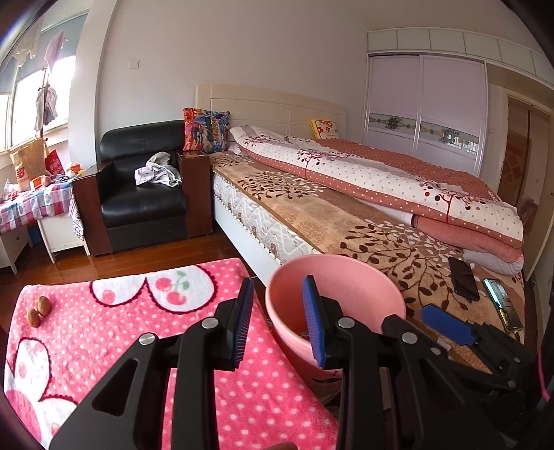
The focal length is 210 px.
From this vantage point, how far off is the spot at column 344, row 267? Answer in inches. Approximately 15.9 in
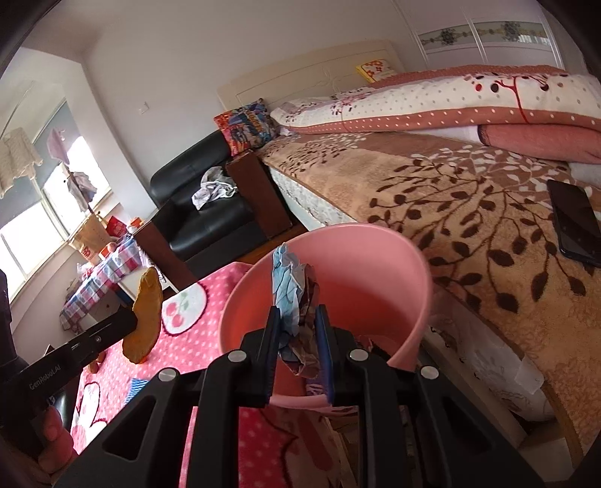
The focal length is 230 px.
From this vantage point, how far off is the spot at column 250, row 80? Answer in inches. Approximately 56.4 in
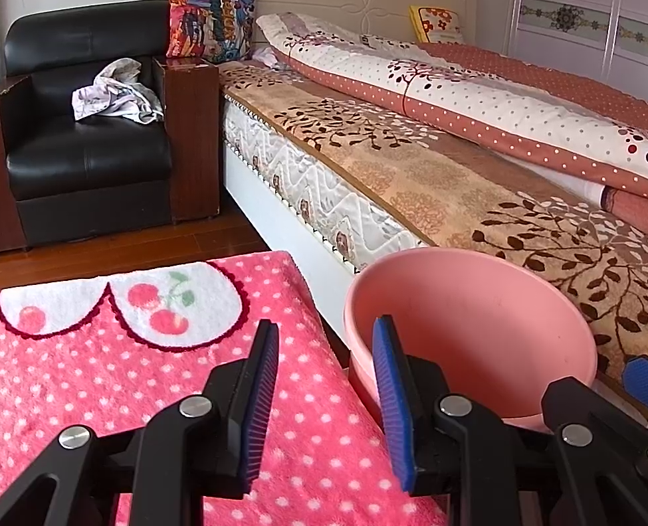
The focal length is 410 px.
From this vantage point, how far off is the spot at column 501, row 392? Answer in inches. Approximately 16.7 in
